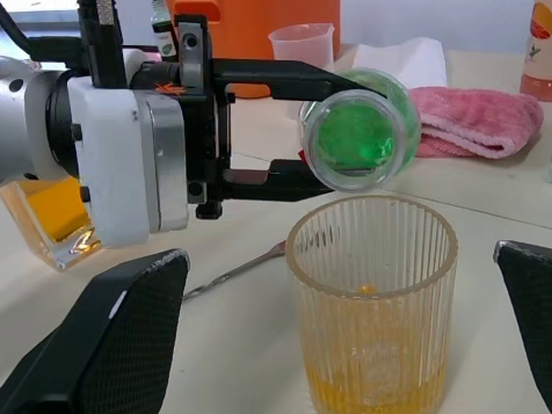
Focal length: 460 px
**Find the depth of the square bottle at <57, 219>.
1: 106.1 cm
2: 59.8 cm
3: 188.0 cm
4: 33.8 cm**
4

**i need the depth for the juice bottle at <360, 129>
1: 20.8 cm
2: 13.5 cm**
1

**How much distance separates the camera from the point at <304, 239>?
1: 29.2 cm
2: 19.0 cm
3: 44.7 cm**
2

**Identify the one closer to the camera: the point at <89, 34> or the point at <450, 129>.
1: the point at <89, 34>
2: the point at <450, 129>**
1

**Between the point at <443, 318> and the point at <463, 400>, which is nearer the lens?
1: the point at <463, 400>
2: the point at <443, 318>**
2

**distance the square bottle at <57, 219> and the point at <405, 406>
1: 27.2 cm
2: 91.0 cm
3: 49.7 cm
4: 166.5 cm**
1

